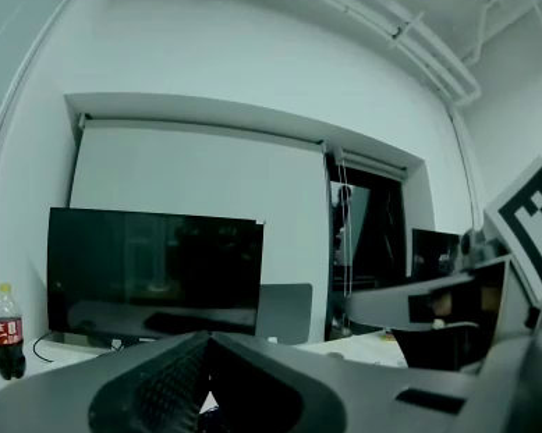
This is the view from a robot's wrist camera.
Say which is nearer to the lens: the spot at pixel (146, 254) or the spot at pixel (254, 222). Return JSON.
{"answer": "spot at pixel (146, 254)"}
Length of the straight line joining the spot at pixel (297, 215) and the spot at pixel (146, 254), in mm? Return JSON.
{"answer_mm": 776}
Camera distance of the spot at pixel (45, 334), in mm? Return JSON.
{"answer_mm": 429}
Which object has the greater depth, the spot at pixel (91, 181) or the spot at pixel (297, 215)? Return JSON.
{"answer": "spot at pixel (297, 215)"}
Range to the spot at pixel (305, 210), in mm? Return JSON.
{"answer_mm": 1125}
Are the camera and the spot at pixel (277, 138) separated by more than 3000 mm? Return JSON.
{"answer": false}
Estimate, in the real 3D scene, the distance from the spot at pixel (91, 181) to the spot at pixel (45, 334). In mm, please. Return JSON.
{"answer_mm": 703}
